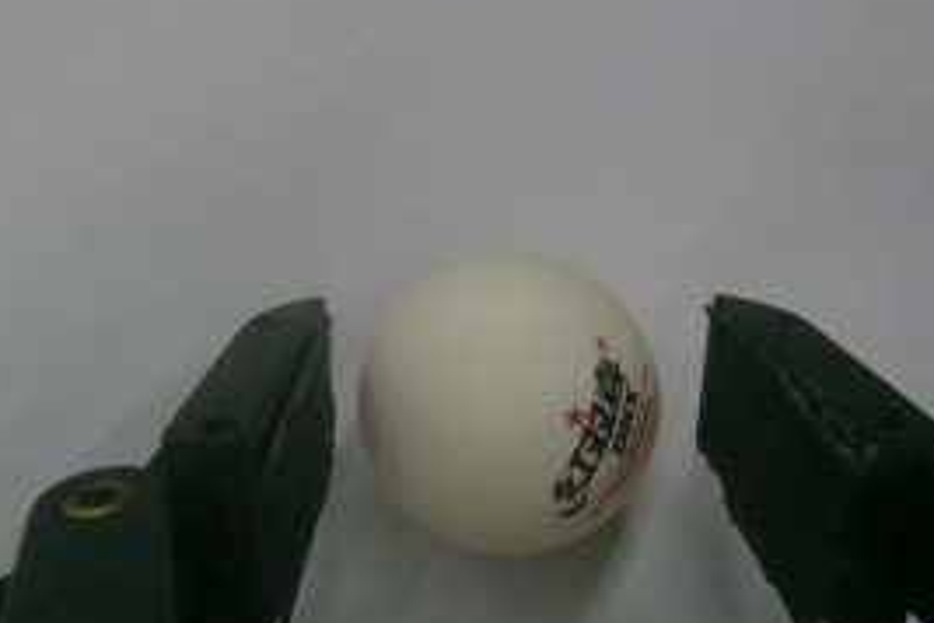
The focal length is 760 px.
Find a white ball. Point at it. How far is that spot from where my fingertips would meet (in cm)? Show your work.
Where the fingertips would meet: at (509, 359), depth ≈ 11.4 cm
White ball: at (508, 393), depth ≈ 7.8 cm
Forward = object depth − fingertip depth = 7.8 − 11.4 = -3.6 cm
Right of the fingertips ≈ -0.3 cm
Down from the fingertips ≈ 0.1 cm
Total distance = √(forward² + right² + down²) = √((-3.6)² + (-0.3)² + 0.1²) = 3.6 cm
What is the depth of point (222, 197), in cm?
14.9
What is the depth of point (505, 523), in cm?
8.2
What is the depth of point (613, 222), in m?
0.154
